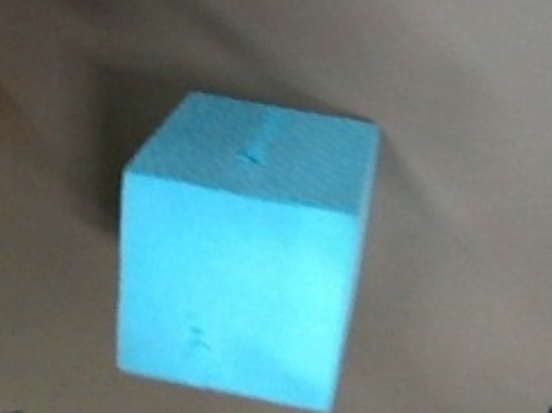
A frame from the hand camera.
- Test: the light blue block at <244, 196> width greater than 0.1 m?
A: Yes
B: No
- B: No
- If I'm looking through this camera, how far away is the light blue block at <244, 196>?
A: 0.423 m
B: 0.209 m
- B: 0.209 m
